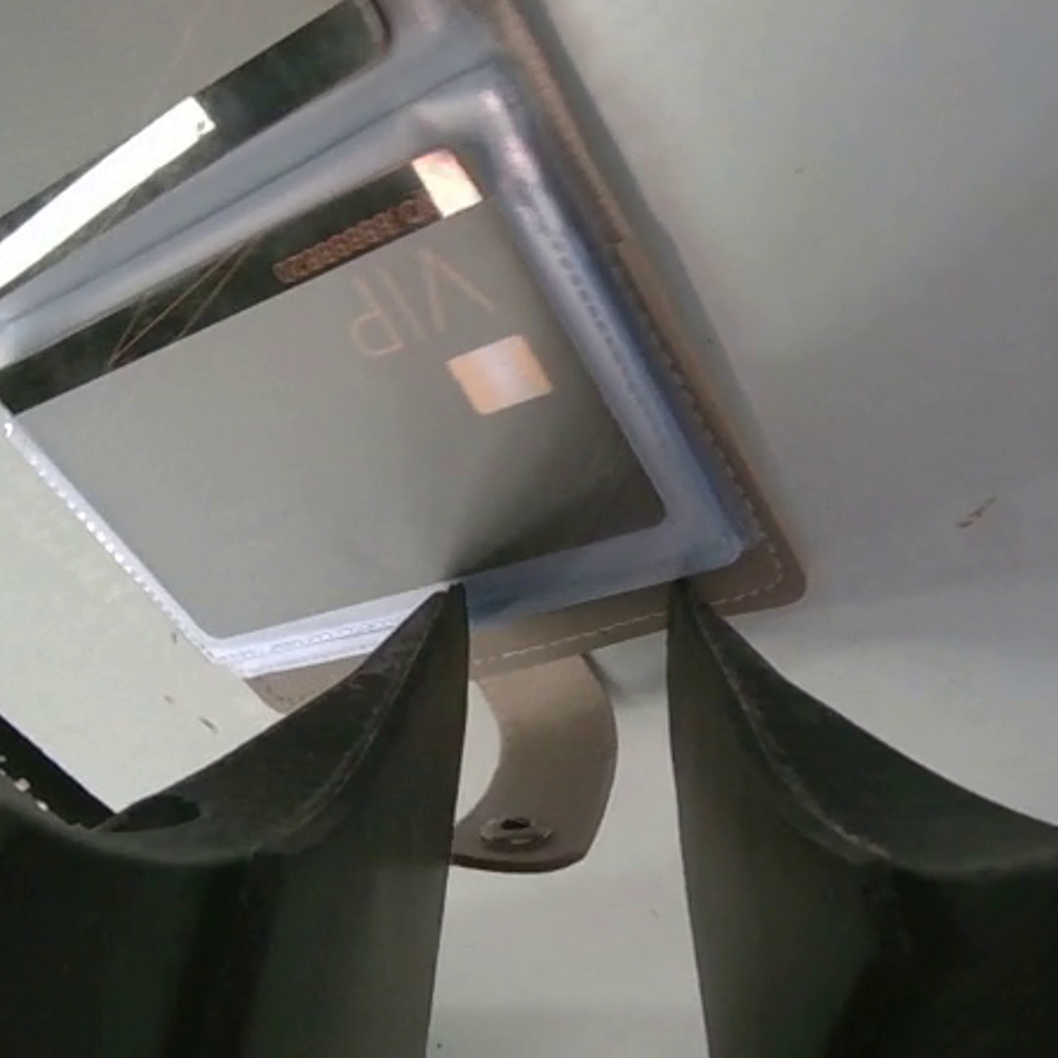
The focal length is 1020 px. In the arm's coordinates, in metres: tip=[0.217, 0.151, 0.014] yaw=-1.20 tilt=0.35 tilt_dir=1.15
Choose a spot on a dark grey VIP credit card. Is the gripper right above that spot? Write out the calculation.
Dark grey VIP credit card: pixel (323, 424)
Spot straight below the gripper: (567, 608)
Gap right in the picture ≈ -0.031 m
Gap up in the picture ≈ 0.030 m
Picture right, in the arm's axes = (cos(yaw), sin(yaw)) = (cos(-1.20), sin(-1.20)) = (0.362, -0.932)
Picture up, in the arm's axes = (-sin(yaw), cos(yaw)) = (0.932, 0.362)
Move = gap right · picture right + gap up · picture up = -0.031 · (0.362, -0.932) + 0.030 · (0.932, 0.362) = (0.017, 0.040) m
New position = tip + move = (0.217, 0.151) + (0.017, 0.040) = (0.234, 0.191) m
Distance to move = √(0.017² + 0.040²) = 0.043 m
Lined up (within 0.02 m)? 0.043 ≥ 0.02, so no
